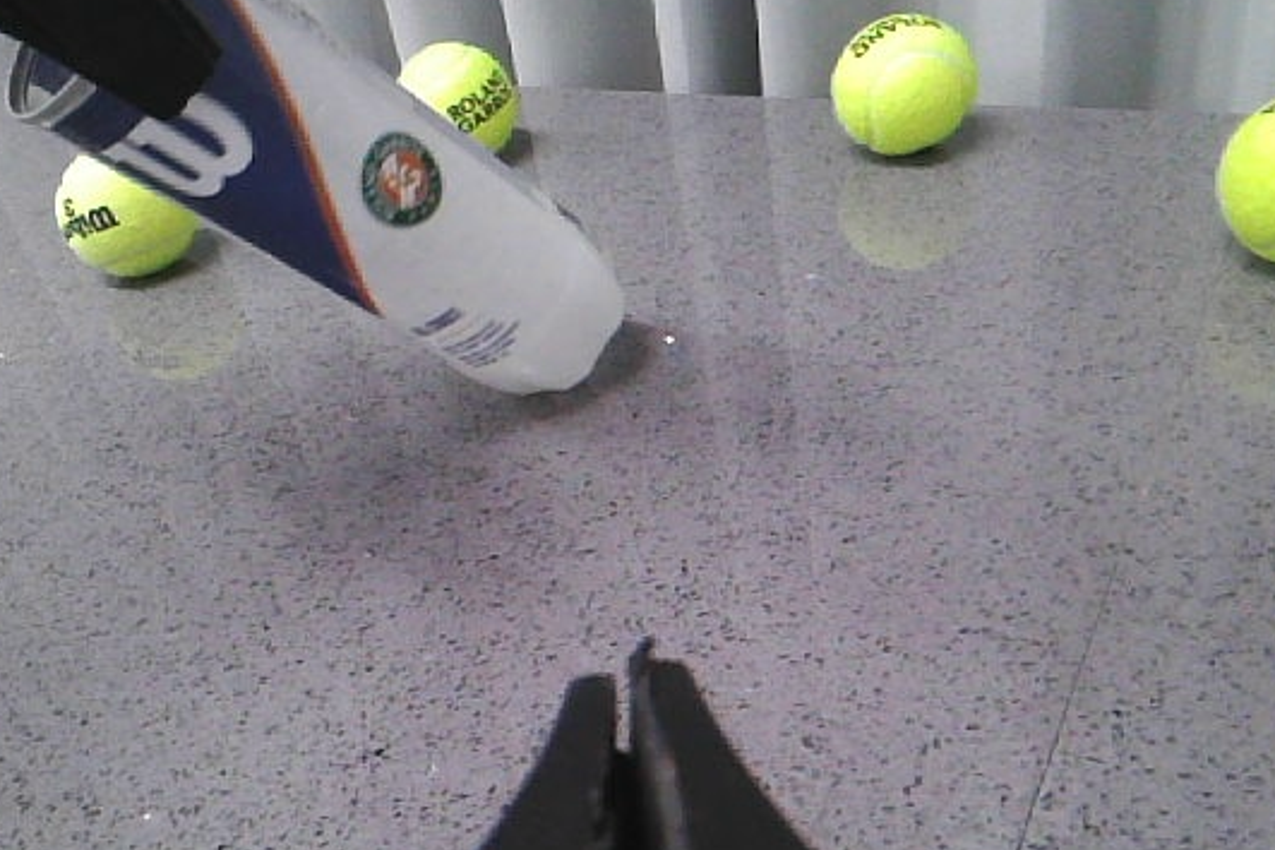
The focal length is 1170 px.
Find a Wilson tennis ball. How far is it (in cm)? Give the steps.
Location: (459, 78)
Edge pixels: (420, 50), (515, 121)
Apparent size = √((515 - 420)² + (121 - 50)²) = 119 px
Real size ≈ 6.4 cm
Depth = focal length × real size / apparent size = 1170 × 6.4 / 119 = 62.9 cm
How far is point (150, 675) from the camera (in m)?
0.362
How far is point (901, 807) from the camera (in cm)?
27.9
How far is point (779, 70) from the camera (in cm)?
68.9
